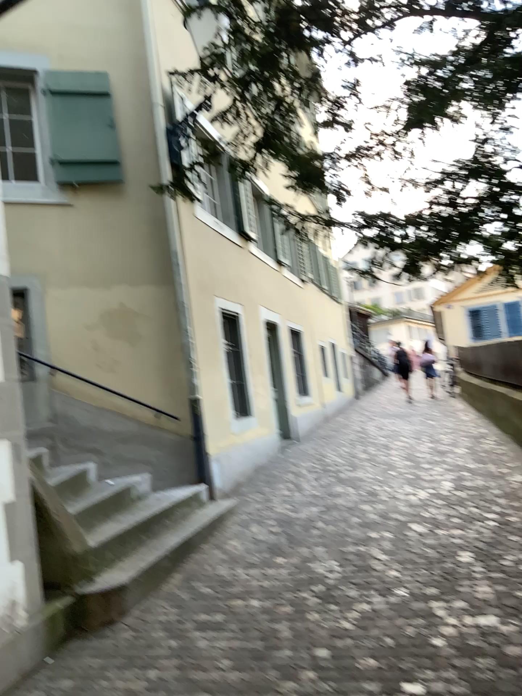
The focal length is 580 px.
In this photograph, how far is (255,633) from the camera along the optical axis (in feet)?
10.6

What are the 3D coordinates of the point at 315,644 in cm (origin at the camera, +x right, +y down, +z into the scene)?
(28, 156, 303)

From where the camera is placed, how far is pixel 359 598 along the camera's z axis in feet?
11.6

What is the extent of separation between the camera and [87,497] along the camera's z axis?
15.1 ft

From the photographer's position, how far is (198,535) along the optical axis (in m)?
4.96

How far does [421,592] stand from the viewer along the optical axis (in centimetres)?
348

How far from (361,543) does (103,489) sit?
2.17 metres

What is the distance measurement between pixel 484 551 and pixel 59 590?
2792 millimetres

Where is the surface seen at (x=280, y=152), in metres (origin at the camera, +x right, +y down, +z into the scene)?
(0.12, -1.29, 3.88)

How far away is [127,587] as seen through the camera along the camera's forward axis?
3.90m

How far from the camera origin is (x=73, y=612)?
348 centimetres

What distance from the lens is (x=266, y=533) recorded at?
500 cm

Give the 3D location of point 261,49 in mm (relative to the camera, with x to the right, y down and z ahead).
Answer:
(-6, -1679, 3287)

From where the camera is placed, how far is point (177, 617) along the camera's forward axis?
3521 mm
